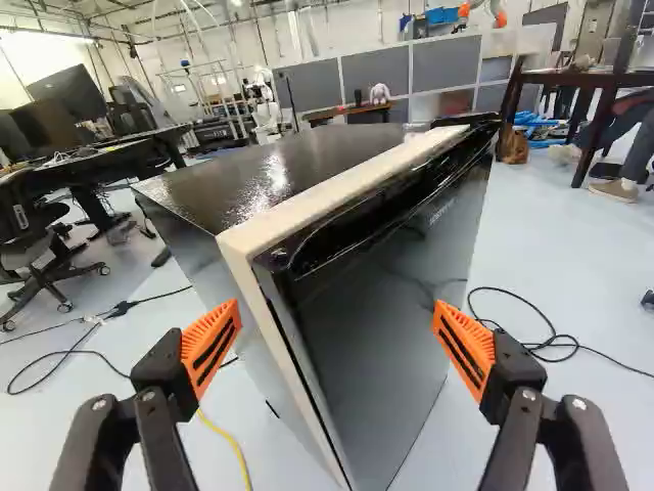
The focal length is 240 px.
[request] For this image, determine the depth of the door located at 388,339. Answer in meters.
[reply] About 0.316 m
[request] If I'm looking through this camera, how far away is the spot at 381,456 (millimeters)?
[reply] About 470 mm
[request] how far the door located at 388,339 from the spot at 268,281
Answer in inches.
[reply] About 8.1 in
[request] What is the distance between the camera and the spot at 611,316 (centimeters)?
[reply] About 96.1 cm
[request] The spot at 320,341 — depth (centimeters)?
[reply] About 20.4 cm
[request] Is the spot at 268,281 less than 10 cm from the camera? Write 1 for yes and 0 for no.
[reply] 0
